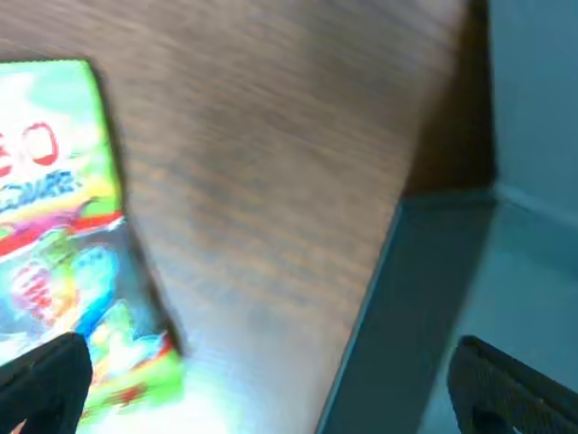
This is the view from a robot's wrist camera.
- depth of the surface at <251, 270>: 0.222 meters
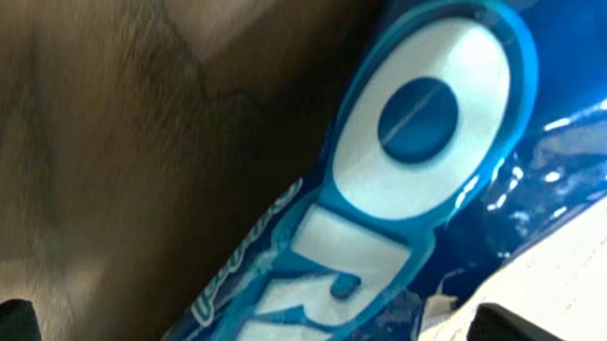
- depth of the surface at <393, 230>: 0.067 meters
